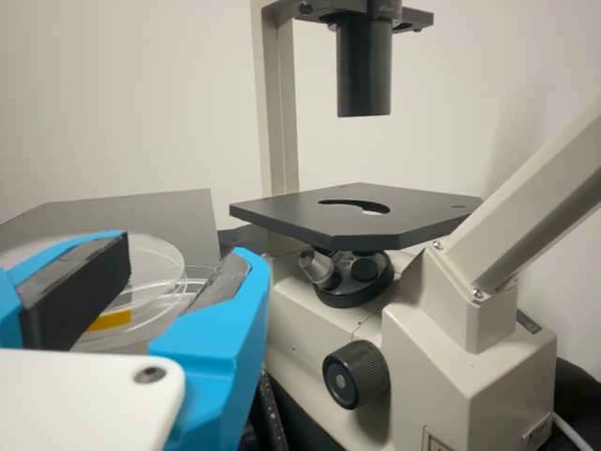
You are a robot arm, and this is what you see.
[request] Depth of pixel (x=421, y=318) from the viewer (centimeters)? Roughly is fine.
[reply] 27
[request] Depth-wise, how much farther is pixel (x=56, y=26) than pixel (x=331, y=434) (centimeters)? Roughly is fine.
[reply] 53
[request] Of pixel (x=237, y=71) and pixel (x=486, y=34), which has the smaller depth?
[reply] pixel (x=486, y=34)
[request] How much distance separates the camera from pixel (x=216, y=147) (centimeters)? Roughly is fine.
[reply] 92
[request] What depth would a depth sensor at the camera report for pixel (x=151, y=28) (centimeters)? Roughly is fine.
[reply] 84
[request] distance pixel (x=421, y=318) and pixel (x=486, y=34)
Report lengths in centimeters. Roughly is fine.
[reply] 35
